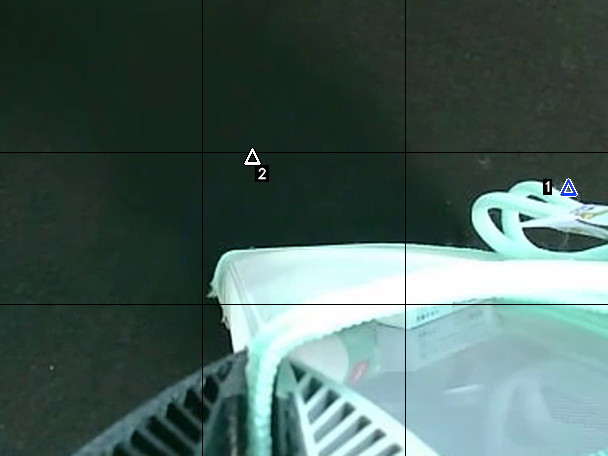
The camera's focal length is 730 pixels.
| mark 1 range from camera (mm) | 289 |
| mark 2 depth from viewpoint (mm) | 283 |
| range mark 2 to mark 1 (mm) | 125 |
